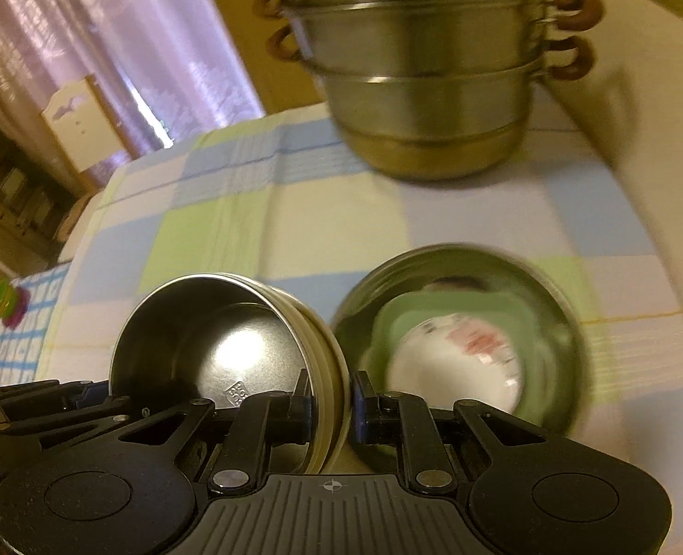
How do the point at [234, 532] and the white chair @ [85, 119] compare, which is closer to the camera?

the point at [234, 532]

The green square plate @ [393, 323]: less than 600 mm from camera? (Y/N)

Y

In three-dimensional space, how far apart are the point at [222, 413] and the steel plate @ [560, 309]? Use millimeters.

~265 mm

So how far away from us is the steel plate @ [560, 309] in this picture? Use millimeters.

~244 mm

